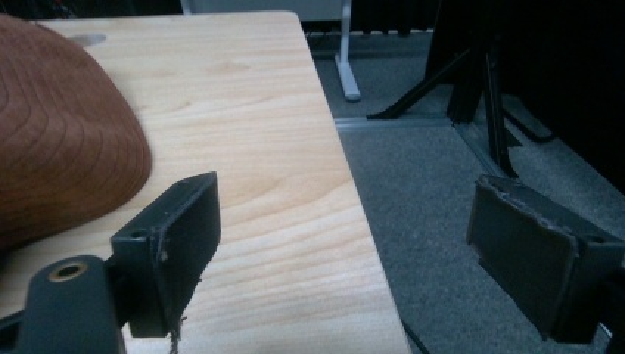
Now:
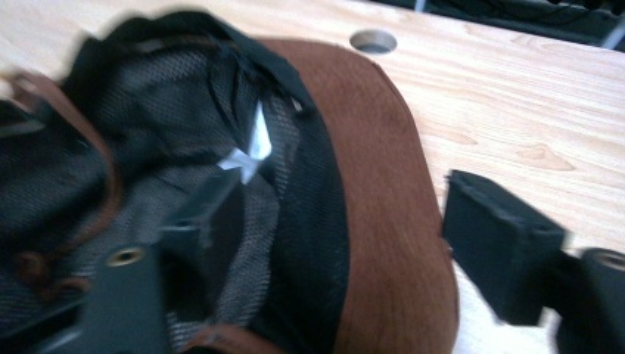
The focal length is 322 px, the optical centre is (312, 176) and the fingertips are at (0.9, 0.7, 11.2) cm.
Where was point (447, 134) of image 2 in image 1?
[150, 75]
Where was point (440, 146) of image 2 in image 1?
[143, 83]
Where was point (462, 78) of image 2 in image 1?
[165, 44]
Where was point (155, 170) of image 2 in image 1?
out of view
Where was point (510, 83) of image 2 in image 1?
[204, 38]
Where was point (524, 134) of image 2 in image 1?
[213, 60]
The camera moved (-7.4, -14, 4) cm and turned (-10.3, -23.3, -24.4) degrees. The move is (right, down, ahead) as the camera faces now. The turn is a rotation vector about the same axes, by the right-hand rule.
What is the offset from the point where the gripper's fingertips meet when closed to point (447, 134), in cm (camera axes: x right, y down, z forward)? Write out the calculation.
Match in image 1: (150, 75)
Lens distortion: small
Without the rotation = (150, 75) rotated by (10.3, 23.3, 24.4) degrees = (349, -13)
Disparity in y = -13 − 134 = -147 px
Pixels from centre = -13 − 176 = -189 px
Depth = (focal length × move down − pixels from centre × move ahead) / disparity = (322 × (-14) − (-189) × 4) / (-147) = (-4508 − (-756)) / (-147) = -3752 / (-147) = 25.5 cm
Right of the camera = (x − centre x) × depth / focal length = (447 − 312) × 25.5 / 322 = 10.7 cm
Down from the camera = (y − centre y) × depth / focal length = (134 − 176) × 25.5 / 322 = -3.3 cm
Offset = (right, down, depth) − fingertips = (10.7, -3.3, 25.5) − (0.9, 0.7, 11.2) = (9.8, -4.0, 14.3) cm
Would closing now pinch that exact spot? no
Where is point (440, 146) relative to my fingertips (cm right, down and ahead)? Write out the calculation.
Match in image 1: (143, 83)
Lens distortion: small
Without the rotation = (143, 83) rotated by (10.3, 23.3, 24.4) degrees = (340, -6)
Disparity in y = -6 − 146 = -152 px
Pixels from centre = -6 − 176 = -182 px
Depth = (focal length × move down − pixels from centre × move ahead) / disparity = (322 × (-14) − (-182) × 4) / (-152) = (-4508 − (-728)) / (-152) = -3780 / (-152) = 24.9 cm
Right of the camera = (x − centre x) × depth / focal length = (440 − 312) × 24.9 / 322 = 9.9 cm
Down from the camera = (y − centre y) × depth / focal length = (146 − 176) × 24.9 / 322 = -2.3 cm
Offset = (right, down, depth) − fingertips = (9.9, -2.3, 24.9) − (0.9, 0.7, 11.2) = (9.0, -3.0, 13.7) cm
Would closing now pinch that exact spot? no
